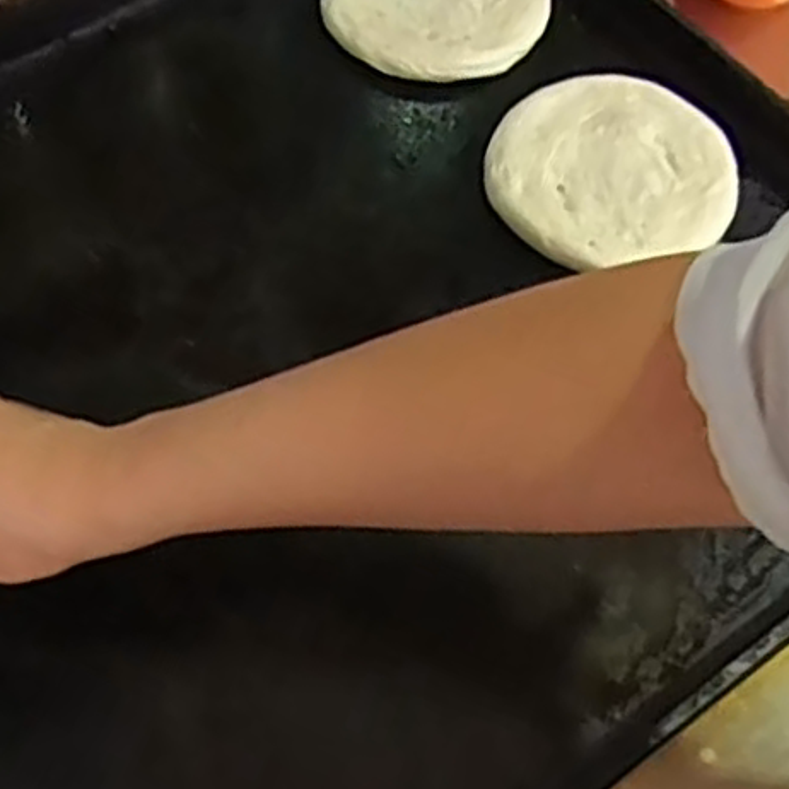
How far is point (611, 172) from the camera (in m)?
0.555
